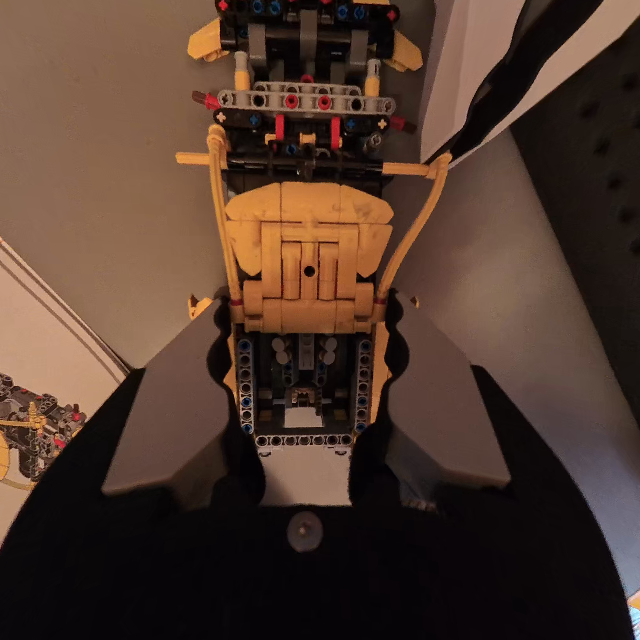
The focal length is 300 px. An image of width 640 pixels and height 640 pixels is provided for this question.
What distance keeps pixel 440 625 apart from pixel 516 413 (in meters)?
0.052

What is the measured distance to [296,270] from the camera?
0.126m

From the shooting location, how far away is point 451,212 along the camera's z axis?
0.192 m

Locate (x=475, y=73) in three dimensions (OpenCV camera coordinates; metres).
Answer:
(0.053, -0.084, 0.105)

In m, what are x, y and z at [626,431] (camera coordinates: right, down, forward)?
(0.236, 0.086, 0.238)

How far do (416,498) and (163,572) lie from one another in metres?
0.052

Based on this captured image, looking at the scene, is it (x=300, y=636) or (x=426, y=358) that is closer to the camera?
(x=300, y=636)

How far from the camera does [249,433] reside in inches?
6.52

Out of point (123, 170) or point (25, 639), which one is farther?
point (123, 170)

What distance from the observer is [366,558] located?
4.7cm

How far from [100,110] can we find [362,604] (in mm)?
235

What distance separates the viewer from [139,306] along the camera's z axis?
188 mm

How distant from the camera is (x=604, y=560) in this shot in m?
0.051

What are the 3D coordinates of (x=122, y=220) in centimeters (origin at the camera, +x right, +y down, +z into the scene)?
(-11.9, -5.9, 17.6)

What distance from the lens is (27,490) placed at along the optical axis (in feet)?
0.642

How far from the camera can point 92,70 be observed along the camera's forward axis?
15.9cm

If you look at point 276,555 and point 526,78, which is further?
point 526,78

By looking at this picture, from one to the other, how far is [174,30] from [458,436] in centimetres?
22.9

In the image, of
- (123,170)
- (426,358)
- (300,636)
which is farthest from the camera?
(123,170)

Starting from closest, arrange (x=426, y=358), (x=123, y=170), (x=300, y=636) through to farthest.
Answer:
(x=300, y=636) → (x=426, y=358) → (x=123, y=170)

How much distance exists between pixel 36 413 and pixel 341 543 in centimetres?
24.1

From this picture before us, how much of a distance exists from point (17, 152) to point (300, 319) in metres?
0.189

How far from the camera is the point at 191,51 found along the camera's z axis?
0.155 m
